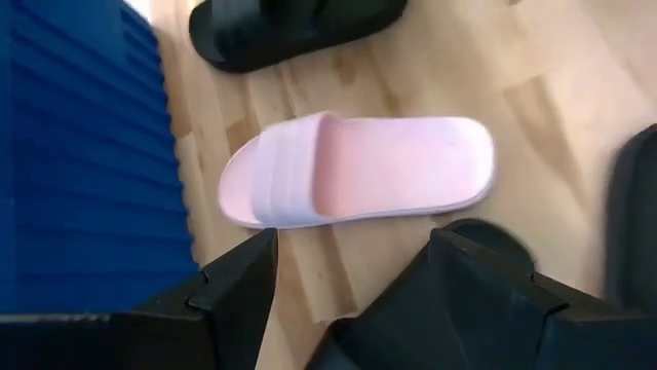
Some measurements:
(1) distance from camera to pixel (76, 46)?
A) 14.9 centimetres
B) 30.2 centimetres
C) 61.4 centimetres
Solution: B
(2) distance from pixel (522, 133) to pixel (240, 126)?
A) 56.9 centimetres
B) 118.0 centimetres
C) 244.8 centimetres
D) 27.4 centimetres
Solution: D
(3) Between pixel (522, 133) and pixel (480, 257), what's closest to the camera?
A) pixel (480, 257)
B) pixel (522, 133)
Solution: A
(4) How long would a straight line from pixel (76, 46) to pixel (265, 282) be?
A) 147.7 centimetres
B) 34.2 centimetres
C) 16.5 centimetres
D) 71.1 centimetres
Solution: B
(5) What's the z-distance of pixel (240, 126) from the camera?
A) 36.8 centimetres
B) 19.6 centimetres
Solution: A
(6) Which of the two, pixel (112, 31) or pixel (313, 212), is further from the camera?
A) pixel (112, 31)
B) pixel (313, 212)
Solution: A
(7) Range to pixel (265, 282)?
A) 8.7 centimetres
B) 29.8 centimetres
C) 16.1 centimetres
D) 4.7 centimetres
Solution: A
